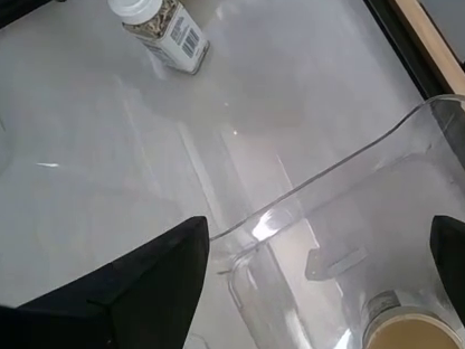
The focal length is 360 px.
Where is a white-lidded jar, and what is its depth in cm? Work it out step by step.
Location: (154, 17)
Edges: (140, 40), (179, 2)
Size in pixels = sqrt((179 - 140)**2 + (40 - 2)**2) = 54 px
True size ~ 4.9 cm
Distance from the camera = focal length * true size / size in pixels = 360 * 4.9 / 54 = 32.7 cm
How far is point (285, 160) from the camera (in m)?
0.359
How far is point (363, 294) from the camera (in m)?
0.322
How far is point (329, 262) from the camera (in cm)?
33.2
